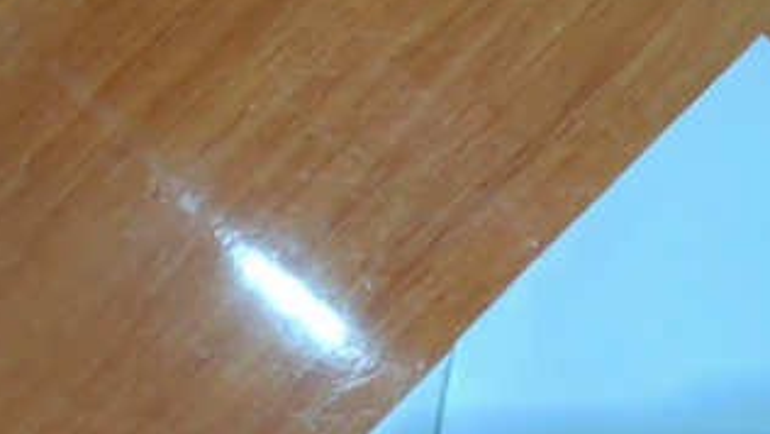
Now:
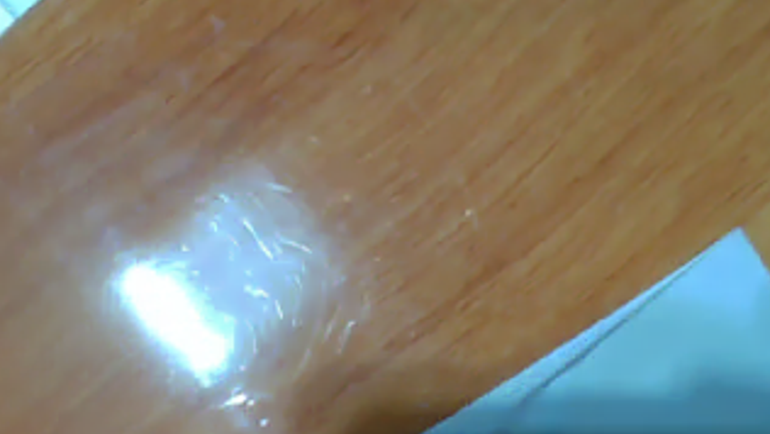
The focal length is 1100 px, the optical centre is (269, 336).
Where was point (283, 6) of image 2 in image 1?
out of view
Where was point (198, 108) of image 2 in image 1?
out of view
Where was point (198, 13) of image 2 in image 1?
out of view
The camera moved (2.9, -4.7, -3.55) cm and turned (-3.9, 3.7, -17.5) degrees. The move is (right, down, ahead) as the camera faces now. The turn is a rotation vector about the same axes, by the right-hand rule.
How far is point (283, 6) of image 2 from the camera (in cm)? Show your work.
Same point in image 1: out of view, so can't triangulate
Depth: about 29.6 cm
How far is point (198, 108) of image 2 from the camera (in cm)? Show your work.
Same point in image 1: out of view, so can't triangulate
Depth: about 29.7 cm
